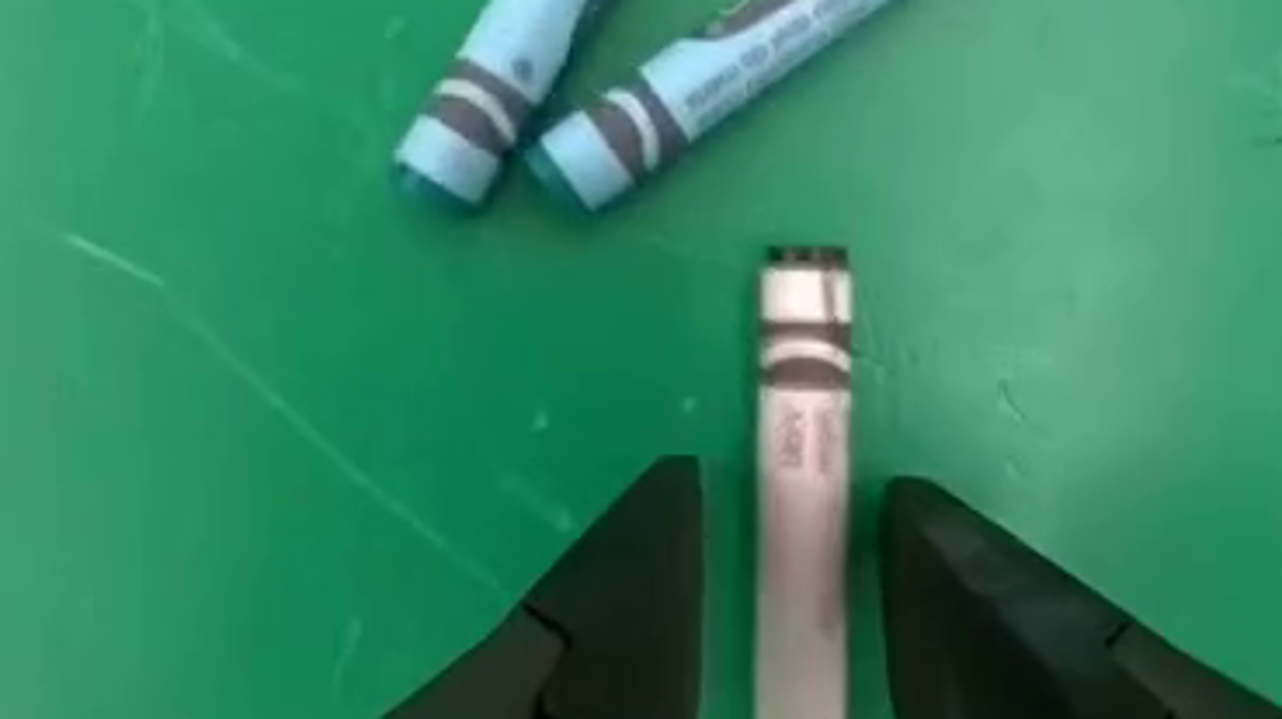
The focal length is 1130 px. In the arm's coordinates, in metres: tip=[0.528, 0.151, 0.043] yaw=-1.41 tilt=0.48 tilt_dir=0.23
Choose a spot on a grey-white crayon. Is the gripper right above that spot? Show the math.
Grey-white crayon: at (797, 401)
Where the gripper would land: (779, 525)
Gap right in the picture ≈ 0.002 m
Gap up in the picture ≈ 0.012 m
Picture right, in the arm's axes = (cos(yaw), sin(yaw)) = (cos(-1.41), sin(-1.41)) = (0.160, -0.987)
Picture up, in the arm's axes = (-sin(yaw), cos(yaw)) = (0.987, 0.160)
Move = gap right * picture right + gap up * picture up = 0.002 * (0.160, -0.987) + 0.012 * (0.987, 0.160) = (0.012, 0.000) m
Goal = tip + move = (0.528, 0.151) + (0.012, 0.000) = (0.540, 0.151) m
Distance to move = sqrt(0.012^2 + 0.000^2) = 0.012 m
Lined up (within 0.02 m)? 0.012 < 0.02, so yes
